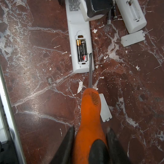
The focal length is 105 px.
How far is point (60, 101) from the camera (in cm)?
24.0
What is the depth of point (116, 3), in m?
0.266
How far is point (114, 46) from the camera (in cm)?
26.4
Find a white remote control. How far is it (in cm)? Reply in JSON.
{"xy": [81, 26], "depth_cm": 23.1}
